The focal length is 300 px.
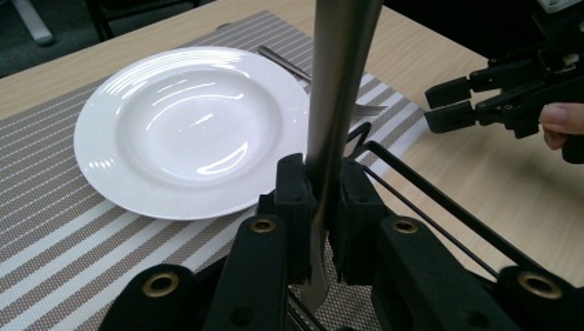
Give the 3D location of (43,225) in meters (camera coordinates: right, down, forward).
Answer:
(-0.202, 0.048, 0.240)

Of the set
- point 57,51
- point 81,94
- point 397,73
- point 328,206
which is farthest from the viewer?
point 57,51

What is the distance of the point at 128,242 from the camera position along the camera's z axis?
0.238 m

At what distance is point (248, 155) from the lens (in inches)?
11.33

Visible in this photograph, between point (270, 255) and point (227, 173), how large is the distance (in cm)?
21.9

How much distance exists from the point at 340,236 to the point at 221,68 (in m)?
0.289

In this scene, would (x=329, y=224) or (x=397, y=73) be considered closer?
(x=329, y=224)

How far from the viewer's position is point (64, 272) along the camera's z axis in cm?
22.2

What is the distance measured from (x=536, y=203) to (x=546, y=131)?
2.87 inches

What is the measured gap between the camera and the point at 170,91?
1.035 feet

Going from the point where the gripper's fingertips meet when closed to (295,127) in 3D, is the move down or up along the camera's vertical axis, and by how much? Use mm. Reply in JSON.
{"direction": "up", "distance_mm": 44}

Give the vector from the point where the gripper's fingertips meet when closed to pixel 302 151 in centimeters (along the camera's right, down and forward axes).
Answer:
(-0.1, -2.0, 15.0)

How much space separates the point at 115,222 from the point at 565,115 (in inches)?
14.20

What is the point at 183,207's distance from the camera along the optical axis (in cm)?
22.6

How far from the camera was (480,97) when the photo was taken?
380 millimetres

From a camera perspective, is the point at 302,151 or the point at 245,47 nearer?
the point at 302,151

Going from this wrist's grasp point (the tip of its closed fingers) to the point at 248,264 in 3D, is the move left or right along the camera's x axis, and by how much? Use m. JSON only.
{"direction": "left", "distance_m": 0.018}

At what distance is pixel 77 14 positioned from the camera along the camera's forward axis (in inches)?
58.38

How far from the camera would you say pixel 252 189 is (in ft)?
0.788

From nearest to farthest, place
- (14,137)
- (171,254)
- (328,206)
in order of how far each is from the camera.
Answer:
(328,206), (171,254), (14,137)

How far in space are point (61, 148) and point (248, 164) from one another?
181 mm

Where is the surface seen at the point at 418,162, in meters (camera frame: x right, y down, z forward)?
(0.132, -0.004, 0.314)

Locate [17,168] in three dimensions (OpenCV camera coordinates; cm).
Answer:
(-24.7, 0.3, 26.7)

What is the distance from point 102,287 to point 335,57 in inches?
9.58

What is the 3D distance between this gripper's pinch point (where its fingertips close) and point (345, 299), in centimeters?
15.4

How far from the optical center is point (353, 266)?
82 mm

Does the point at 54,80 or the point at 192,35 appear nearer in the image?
the point at 54,80
